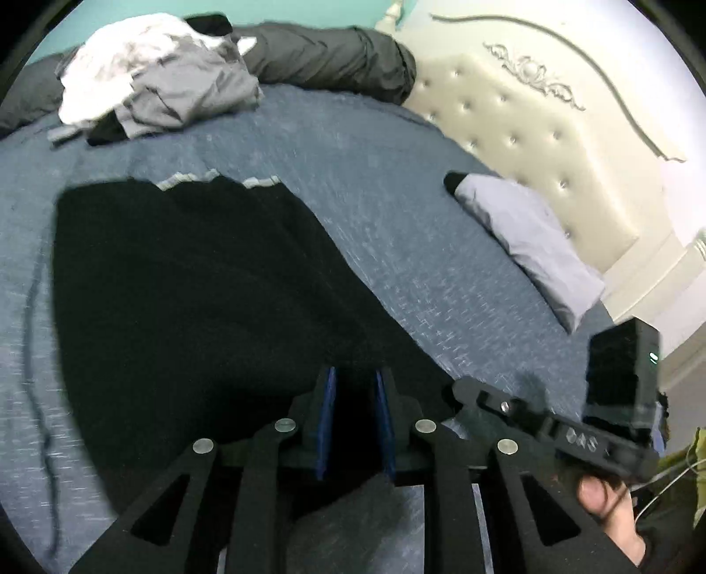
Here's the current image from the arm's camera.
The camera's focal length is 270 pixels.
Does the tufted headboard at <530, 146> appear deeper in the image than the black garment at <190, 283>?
yes
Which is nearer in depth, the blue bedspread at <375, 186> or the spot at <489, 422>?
spot at <489, 422>
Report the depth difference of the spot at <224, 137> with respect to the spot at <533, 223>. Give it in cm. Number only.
-6.9
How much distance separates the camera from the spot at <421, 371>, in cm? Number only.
20.6
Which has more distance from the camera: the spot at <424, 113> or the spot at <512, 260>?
spot at <424, 113>
